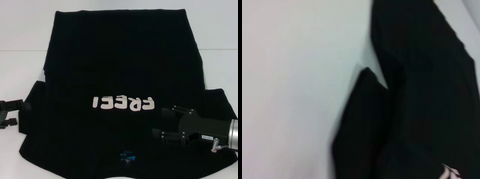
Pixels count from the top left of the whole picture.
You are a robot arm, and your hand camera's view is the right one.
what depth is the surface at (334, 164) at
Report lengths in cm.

21.4 cm.

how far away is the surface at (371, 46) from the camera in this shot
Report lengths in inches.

12.6 in.

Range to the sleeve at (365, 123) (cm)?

26.1 cm.

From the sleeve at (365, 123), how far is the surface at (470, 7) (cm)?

97.5 cm.

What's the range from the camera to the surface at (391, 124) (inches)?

11.6 in.

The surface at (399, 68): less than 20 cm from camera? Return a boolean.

False

